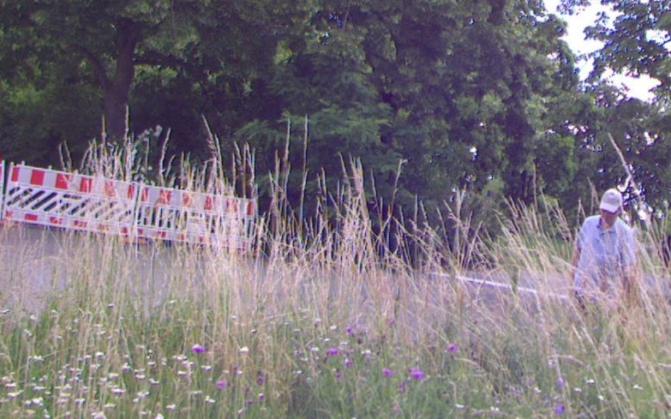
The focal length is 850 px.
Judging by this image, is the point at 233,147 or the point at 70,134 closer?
the point at 233,147

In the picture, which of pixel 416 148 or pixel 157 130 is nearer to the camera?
pixel 416 148

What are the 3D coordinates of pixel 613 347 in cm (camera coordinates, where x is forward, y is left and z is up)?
(444, -150, -73)

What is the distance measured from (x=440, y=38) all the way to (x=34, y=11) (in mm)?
8529

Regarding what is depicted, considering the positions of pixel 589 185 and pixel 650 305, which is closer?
pixel 650 305

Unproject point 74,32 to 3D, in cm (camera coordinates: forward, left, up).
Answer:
(1623, 466, 310)

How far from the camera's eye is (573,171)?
40214mm

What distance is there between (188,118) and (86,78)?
414 cm

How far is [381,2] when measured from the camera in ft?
57.0

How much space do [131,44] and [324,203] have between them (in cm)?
559

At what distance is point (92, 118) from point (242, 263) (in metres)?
16.1

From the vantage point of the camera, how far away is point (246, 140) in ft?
61.3

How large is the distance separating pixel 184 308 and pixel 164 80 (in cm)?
1344

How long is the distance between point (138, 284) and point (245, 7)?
1336 centimetres

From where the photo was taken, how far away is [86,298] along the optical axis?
9419 millimetres

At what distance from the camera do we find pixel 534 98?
19.6 meters

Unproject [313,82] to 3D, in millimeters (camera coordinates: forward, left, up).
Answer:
(18338, 430, 2610)

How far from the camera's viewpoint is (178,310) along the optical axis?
9274 millimetres

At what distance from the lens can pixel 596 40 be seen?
16.1m

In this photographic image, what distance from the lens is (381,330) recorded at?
948 cm

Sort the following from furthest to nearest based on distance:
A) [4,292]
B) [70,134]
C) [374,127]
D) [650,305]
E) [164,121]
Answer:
[164,121] > [70,134] > [374,127] > [4,292] > [650,305]

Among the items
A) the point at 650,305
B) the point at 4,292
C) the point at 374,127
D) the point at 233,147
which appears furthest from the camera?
the point at 233,147

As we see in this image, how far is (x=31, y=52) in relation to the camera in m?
21.5
